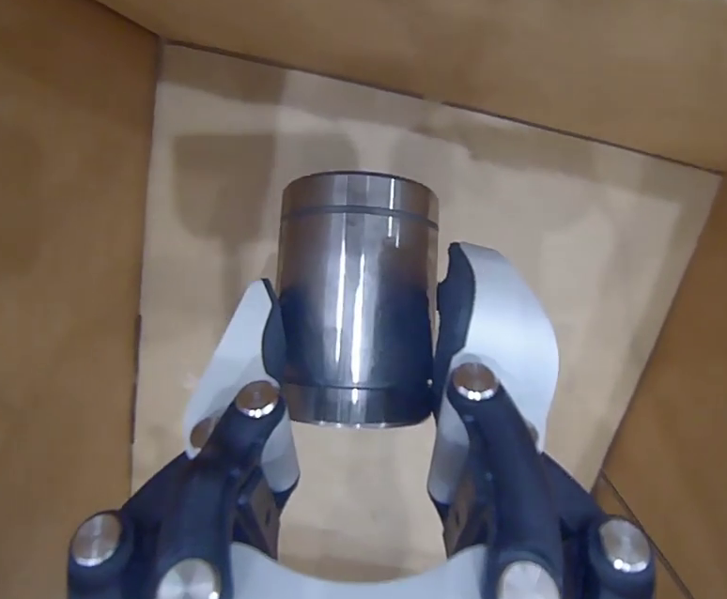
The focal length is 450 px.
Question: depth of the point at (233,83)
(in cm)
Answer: 16.0 cm from the camera.

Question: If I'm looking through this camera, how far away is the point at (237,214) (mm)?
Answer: It's 174 mm away.

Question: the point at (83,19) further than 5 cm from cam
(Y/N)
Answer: Y

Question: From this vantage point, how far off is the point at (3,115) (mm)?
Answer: Approximately 101 mm.

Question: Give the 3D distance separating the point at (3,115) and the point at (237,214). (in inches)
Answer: roughly 3.2 in

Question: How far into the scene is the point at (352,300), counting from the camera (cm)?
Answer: About 10.7 cm.

